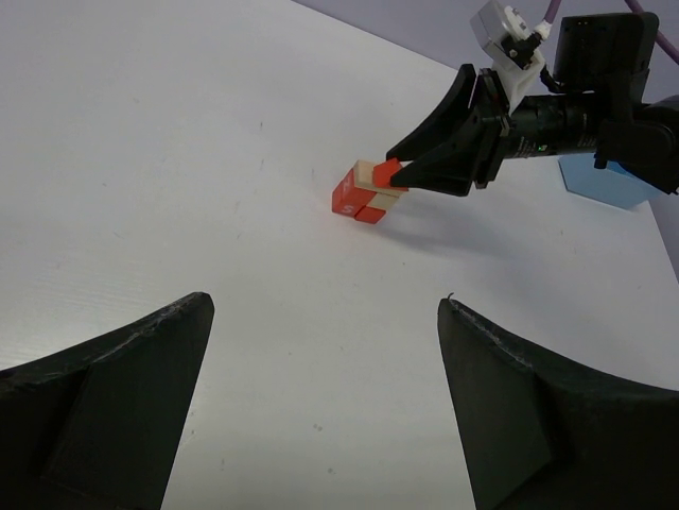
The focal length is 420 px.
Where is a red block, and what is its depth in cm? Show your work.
Pixel: (350, 199)
Edge pixels: (338, 185), (361, 208)
Size in the image = sqrt((361 - 338)^2 + (208 - 185)^2) = 33 px
True size: about 3.9 cm
Depth = focal length * true size / size in the image = 420 * 3.9 / 33 = 49.6 cm
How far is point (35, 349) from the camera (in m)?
0.335
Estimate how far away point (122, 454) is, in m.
0.092
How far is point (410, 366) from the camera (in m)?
0.469
